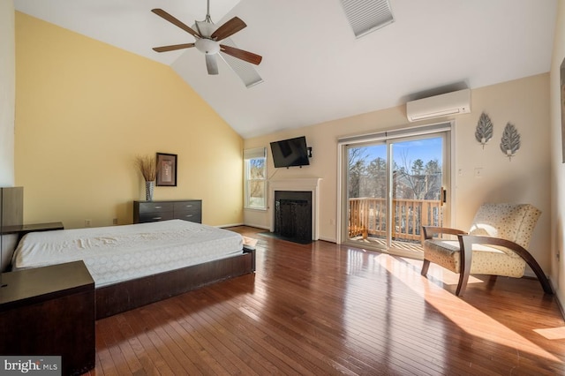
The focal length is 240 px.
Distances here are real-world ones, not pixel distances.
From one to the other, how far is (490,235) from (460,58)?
2234 millimetres

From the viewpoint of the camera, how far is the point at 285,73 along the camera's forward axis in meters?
4.22

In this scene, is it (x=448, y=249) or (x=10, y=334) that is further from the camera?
(x=448, y=249)

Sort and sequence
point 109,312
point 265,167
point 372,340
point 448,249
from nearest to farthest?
1. point 372,340
2. point 109,312
3. point 448,249
4. point 265,167

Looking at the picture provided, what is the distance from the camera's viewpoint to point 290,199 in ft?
18.3

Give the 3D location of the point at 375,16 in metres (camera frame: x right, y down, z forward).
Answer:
(1.14, -2.10, 2.91)

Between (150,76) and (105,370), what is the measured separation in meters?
5.35

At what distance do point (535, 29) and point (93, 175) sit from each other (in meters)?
6.76

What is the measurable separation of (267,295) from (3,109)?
3316 millimetres

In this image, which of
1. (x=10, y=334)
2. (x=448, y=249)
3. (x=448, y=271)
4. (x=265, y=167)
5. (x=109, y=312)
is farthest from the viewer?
(x=265, y=167)

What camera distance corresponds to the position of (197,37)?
274 centimetres

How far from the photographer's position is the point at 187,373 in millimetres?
1421

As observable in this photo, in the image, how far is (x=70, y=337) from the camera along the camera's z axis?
139 centimetres

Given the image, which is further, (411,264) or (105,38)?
(105,38)

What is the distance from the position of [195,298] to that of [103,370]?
983 millimetres

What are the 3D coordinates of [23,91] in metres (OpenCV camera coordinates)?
(-4.13, -1.54, 3.79)

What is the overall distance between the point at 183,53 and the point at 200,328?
5.01m

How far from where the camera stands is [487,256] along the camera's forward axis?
257 cm

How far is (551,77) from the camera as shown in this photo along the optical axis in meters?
2.78

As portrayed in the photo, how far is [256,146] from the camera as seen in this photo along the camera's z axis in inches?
257

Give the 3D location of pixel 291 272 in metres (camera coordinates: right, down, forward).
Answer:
(0.12, 1.12, 3.16)

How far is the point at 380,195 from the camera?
14.6 ft

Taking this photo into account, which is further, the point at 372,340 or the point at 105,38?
the point at 105,38
